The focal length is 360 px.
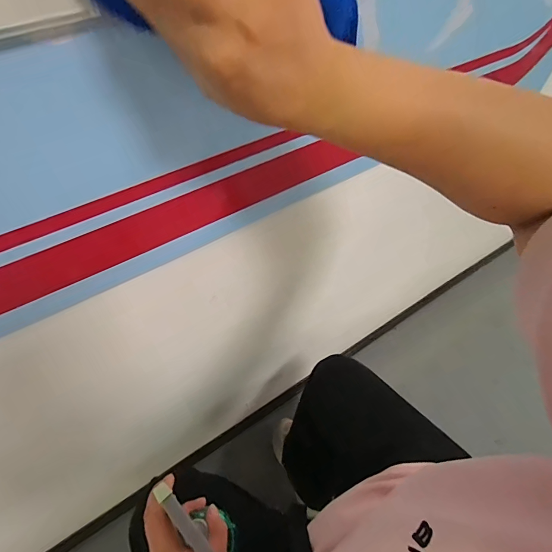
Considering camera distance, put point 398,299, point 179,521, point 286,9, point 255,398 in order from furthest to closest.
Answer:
point 255,398 → point 398,299 → point 179,521 → point 286,9

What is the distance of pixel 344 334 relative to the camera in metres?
0.905

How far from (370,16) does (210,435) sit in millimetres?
837

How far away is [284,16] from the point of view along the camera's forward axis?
7.39 inches

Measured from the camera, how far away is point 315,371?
83.4 cm

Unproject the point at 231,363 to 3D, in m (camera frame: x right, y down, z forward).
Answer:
(-0.081, 0.165, 0.681)

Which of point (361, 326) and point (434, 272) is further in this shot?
point (361, 326)

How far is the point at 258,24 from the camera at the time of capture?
181 mm

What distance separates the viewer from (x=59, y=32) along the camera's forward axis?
20.7cm

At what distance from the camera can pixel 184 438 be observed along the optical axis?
2.606 ft

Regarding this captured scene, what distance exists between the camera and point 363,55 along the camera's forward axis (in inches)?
8.76

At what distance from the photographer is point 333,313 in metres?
0.872

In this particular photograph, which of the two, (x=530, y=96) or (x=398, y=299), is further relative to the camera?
(x=398, y=299)

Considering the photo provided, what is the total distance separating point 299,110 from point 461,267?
2.014ft

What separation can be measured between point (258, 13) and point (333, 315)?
0.749 metres

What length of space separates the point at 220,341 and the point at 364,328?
0.398 m

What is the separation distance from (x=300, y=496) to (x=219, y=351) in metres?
0.586

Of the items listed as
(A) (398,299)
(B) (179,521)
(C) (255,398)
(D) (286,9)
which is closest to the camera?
(D) (286,9)

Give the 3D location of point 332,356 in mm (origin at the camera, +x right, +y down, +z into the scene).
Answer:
(129, 181, 804)

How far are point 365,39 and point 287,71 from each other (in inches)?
6.82

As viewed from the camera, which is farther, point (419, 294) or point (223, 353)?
point (419, 294)

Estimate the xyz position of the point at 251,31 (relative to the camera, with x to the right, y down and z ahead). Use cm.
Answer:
(-1.1, -12.0, 18.2)

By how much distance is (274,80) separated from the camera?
202mm
